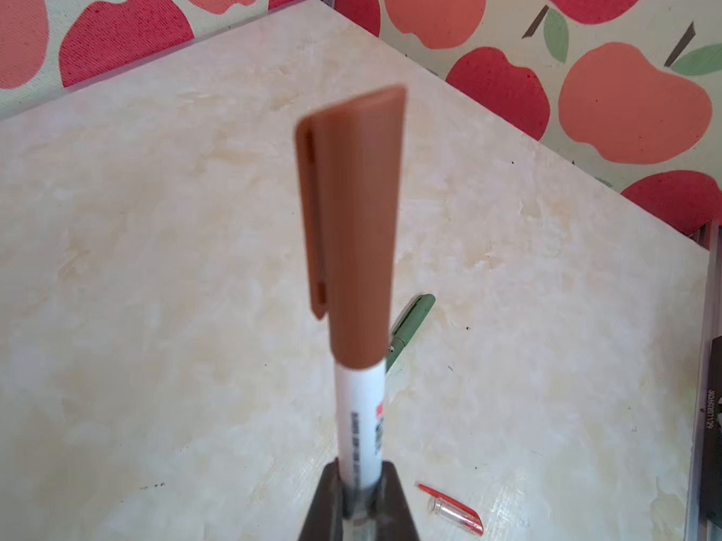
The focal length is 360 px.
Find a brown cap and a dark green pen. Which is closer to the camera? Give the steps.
Brown cap: at (351, 135), depth ≈ 4.8 cm
Dark green pen: at (419, 309), depth ≈ 33.5 cm
Comparison: 4.8 < 33.5
Closer: brown cap
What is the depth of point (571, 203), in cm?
47.9
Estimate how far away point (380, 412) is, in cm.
7.4
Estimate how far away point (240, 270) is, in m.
0.330
